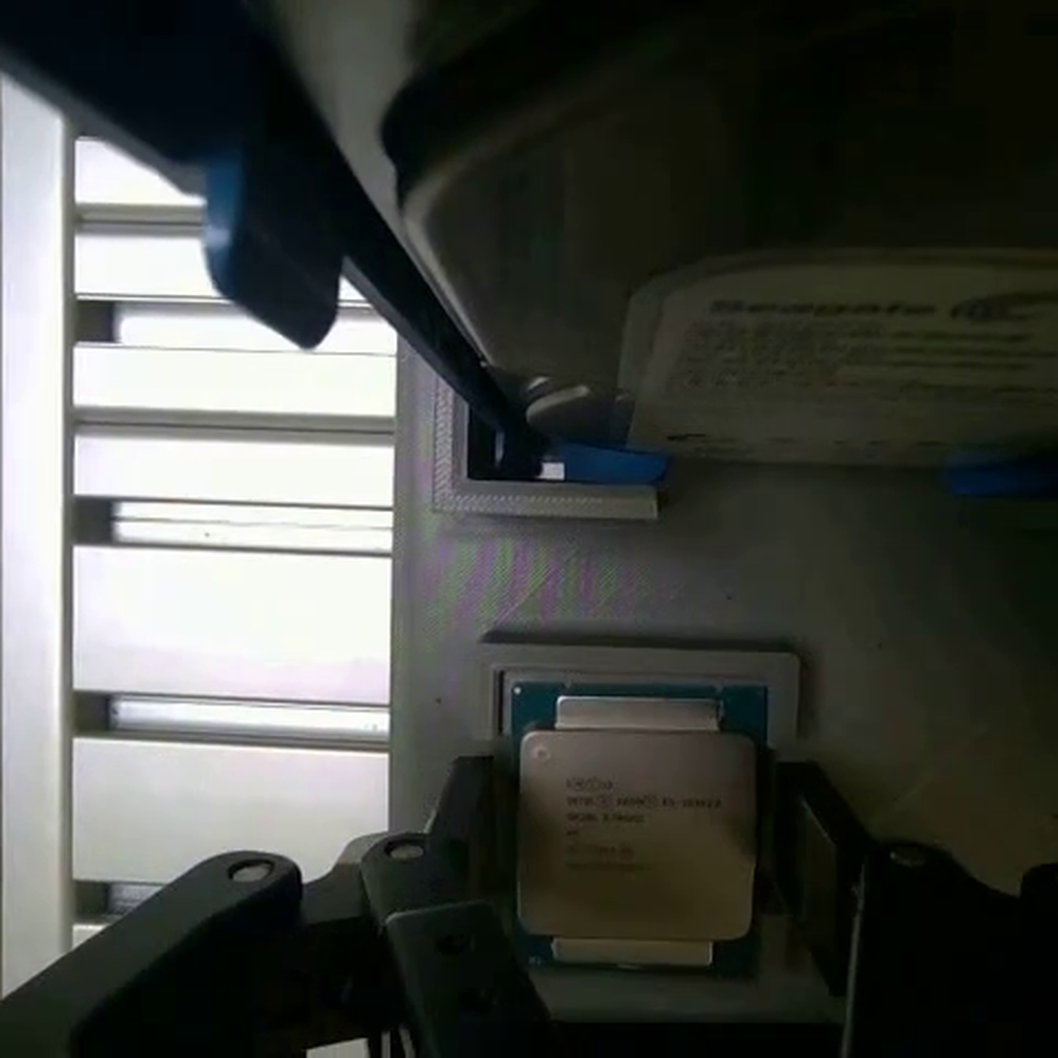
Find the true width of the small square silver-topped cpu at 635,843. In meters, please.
0.041

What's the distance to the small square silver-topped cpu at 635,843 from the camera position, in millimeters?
150

